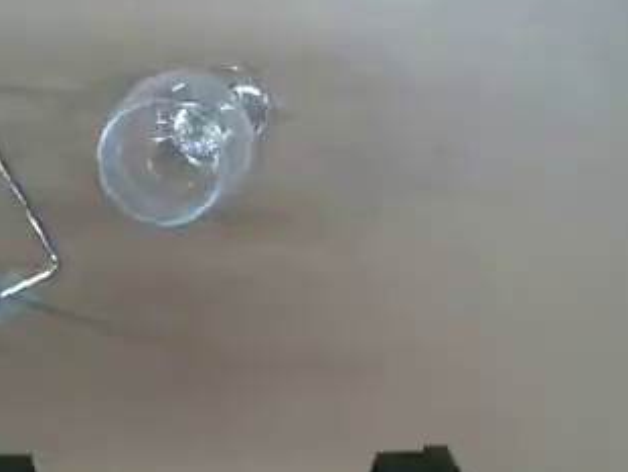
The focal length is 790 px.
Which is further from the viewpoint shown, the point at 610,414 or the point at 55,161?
the point at 610,414

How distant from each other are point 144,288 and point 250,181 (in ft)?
0.391

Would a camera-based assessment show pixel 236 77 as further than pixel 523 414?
No

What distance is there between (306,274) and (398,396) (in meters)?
0.123

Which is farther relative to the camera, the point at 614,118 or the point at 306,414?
the point at 306,414

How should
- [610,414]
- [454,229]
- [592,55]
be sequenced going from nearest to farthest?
[592,55] → [454,229] → [610,414]

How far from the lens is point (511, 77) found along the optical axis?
1.788 ft

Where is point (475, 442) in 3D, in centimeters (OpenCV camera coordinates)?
(12.6, 16.3, 63.2)

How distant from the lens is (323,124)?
55.8cm

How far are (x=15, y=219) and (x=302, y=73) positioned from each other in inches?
9.64

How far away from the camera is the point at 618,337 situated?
0.601 metres

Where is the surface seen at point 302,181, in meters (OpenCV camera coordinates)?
(-0.009, -0.040, 0.571)

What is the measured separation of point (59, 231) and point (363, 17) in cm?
27.5

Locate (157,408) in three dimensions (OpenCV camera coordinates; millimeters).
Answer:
(-127, 139, 629)

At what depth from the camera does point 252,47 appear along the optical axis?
54.3 centimetres

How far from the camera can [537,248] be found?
1.908 feet

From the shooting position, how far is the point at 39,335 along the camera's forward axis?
2.009 ft

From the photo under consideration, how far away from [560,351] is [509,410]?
0.201 feet

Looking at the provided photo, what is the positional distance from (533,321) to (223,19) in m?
0.317

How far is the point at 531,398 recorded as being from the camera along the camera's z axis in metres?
0.619

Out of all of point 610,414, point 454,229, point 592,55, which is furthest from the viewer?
point 610,414

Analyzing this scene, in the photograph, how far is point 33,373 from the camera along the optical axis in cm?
62.2

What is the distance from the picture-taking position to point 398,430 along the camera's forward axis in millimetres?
630
